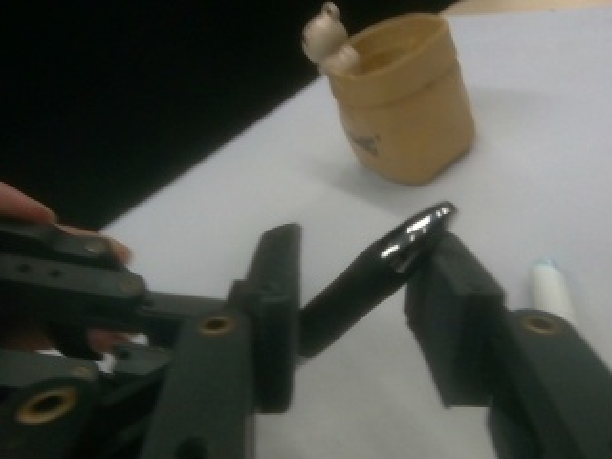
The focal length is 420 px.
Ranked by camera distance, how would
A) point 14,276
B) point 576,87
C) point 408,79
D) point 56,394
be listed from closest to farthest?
point 56,394 < point 14,276 < point 408,79 < point 576,87

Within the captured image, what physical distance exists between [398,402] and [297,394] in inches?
1.84

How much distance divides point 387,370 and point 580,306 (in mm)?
80

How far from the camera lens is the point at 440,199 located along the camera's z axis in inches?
9.35

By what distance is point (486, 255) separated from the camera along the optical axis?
0.195m

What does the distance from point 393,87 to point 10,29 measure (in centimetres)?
35.8

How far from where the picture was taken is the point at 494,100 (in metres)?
0.287

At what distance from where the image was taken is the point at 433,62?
0.699 feet

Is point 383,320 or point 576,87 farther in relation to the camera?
point 576,87

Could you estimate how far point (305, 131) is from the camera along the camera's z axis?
0.391m

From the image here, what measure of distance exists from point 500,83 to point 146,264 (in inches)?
12.01

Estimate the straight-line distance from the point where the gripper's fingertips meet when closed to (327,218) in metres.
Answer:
0.162

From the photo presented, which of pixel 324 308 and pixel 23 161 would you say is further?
pixel 23 161

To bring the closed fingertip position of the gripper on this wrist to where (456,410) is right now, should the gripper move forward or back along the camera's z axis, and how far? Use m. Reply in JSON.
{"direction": "forward", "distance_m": 0.038}

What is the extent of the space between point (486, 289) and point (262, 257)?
0.146 ft

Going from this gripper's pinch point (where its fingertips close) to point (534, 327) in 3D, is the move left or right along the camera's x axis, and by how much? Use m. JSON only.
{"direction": "right", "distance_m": 0.025}

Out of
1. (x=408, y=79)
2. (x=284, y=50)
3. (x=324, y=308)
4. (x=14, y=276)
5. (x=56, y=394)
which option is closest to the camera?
(x=56, y=394)

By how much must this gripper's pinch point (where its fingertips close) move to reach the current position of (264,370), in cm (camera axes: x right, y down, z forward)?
(-2.0, 1.9, -3.6)

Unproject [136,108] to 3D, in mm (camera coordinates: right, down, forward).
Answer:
(-176, -127, 437)

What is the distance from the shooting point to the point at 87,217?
17.92 inches

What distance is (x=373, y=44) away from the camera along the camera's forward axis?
0.869 ft

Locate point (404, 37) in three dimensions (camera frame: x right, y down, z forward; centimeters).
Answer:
(6.3, -12.3, 26.3)

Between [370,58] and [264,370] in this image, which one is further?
[370,58]

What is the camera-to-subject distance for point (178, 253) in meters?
0.327

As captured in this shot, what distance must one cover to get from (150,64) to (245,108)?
11.0 centimetres

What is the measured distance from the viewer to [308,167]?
33.5 cm

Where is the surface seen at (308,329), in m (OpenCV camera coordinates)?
(0.001, 0.021, 0.088)
